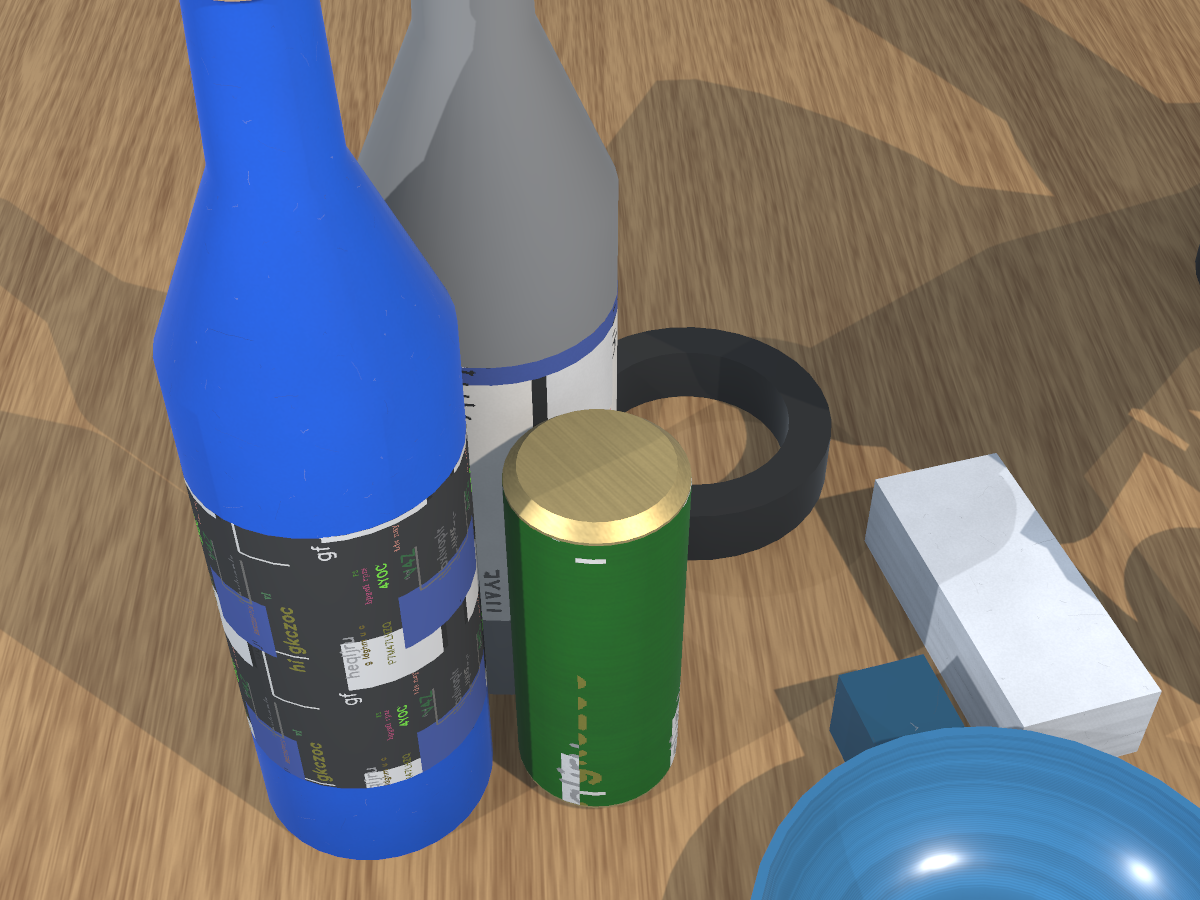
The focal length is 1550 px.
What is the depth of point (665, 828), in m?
0.501
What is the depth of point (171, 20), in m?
0.881
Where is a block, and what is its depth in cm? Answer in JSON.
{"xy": [1006, 608], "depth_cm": 52.5}
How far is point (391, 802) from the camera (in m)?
0.473
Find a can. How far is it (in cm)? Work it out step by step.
Position in the image: (597, 601)
Opposite edges: (510, 608), (684, 608)
Size in pixels = 684 - 510 = 174 px
True size ≈ 5.1 cm
Distance from the camera = focal length * true size / size in pixels = 1550 * 5.1 / 174 = 45.4 cm
